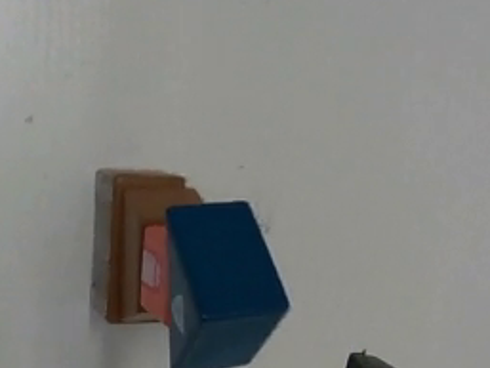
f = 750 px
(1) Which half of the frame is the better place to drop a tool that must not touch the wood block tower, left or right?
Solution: Right.
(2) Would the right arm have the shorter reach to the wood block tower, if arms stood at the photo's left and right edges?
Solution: No.
